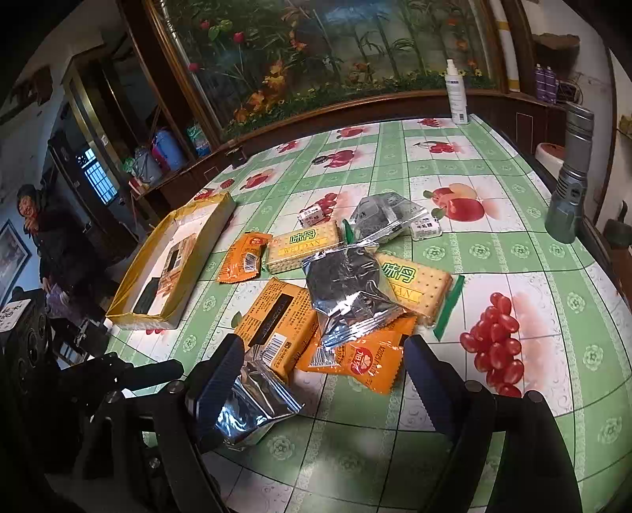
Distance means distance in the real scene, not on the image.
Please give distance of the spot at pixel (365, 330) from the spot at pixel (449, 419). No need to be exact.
Around 0.10 metres.

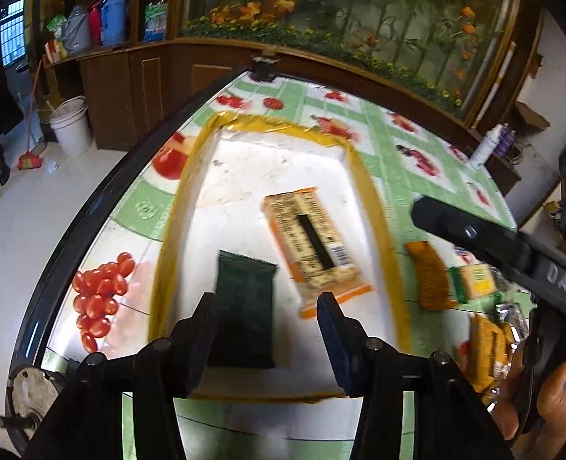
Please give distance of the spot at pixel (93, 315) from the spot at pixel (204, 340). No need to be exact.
Around 0.14 metres.

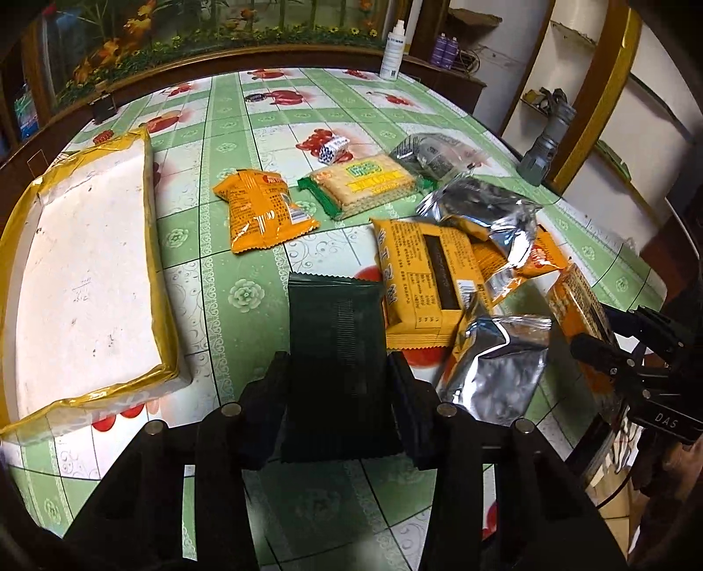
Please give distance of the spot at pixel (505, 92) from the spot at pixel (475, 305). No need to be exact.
Around 1.72 metres.

